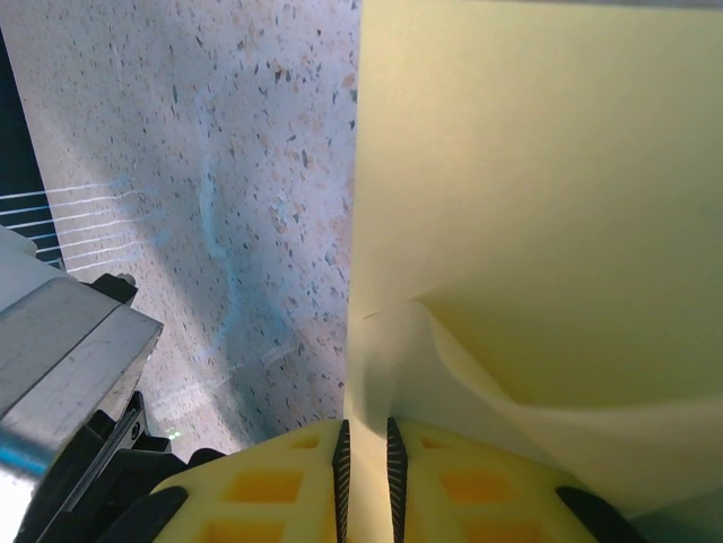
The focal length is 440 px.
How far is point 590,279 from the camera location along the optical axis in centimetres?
5.6

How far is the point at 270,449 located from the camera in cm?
7.5

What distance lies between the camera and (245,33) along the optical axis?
0.329 feet

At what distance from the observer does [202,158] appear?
0.449 feet

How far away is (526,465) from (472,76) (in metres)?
0.06

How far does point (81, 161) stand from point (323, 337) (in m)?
0.26

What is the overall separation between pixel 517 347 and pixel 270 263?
0.07m

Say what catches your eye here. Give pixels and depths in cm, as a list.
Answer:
- paper (542,204): 5.8 cm

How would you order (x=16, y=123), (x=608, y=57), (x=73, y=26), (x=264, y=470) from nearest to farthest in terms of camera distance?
(x=608, y=57) → (x=264, y=470) → (x=73, y=26) → (x=16, y=123)

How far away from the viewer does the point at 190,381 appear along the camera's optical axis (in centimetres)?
22.3

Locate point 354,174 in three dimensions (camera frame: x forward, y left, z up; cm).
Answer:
(8.5, 0.2, 1.9)

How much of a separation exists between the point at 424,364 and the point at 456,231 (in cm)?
2.7

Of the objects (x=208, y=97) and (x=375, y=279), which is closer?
(x=375, y=279)

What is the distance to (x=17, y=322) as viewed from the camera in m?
0.07

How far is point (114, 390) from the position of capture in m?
0.08

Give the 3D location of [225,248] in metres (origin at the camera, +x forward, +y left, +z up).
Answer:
(0.143, 0.044, 0.009)

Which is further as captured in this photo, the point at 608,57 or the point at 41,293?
the point at 41,293

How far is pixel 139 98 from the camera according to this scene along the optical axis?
6.56 inches
